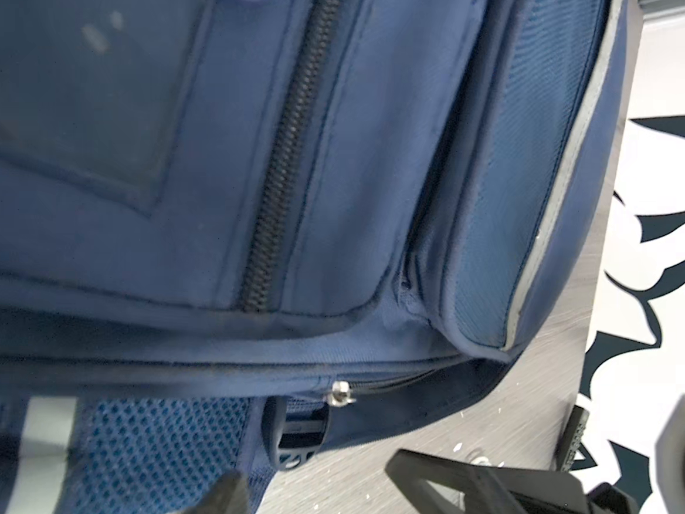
Question: With sorted(objs, key=lambda o: -o.x), would the grey reflective strip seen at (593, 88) appear after or before a detection at the image's centre column?
(A) after (B) before
Answer: B

Question: Printed on a clear overhead transparency and flipped over, which side of the dark zip seen at (265, 249) would the grey reflective strip show up on, left or right?
(A) left (B) right
Answer: A

Question: To crop the grey reflective strip out of the photo while keeping the dark zip seen at (265, 249), which edge should you trim from: top or bottom?
(A) top (B) bottom
Answer: A

Question: Suppose the image is cut in two down the middle and only the left piece is saved. Is the part of the backpack seen at (187, 190) in the saved piece?
(A) yes (B) no
Answer: A

Question: To get the grey reflective strip sharp after focusing on the dark zip seen at (265, 249), would the focus have to move closer in?
(A) no (B) yes
Answer: A

Question: Would cropping away the left half of this picture keep the part of the backpack seen at (187, 190) in view?
(A) no (B) yes
Answer: A

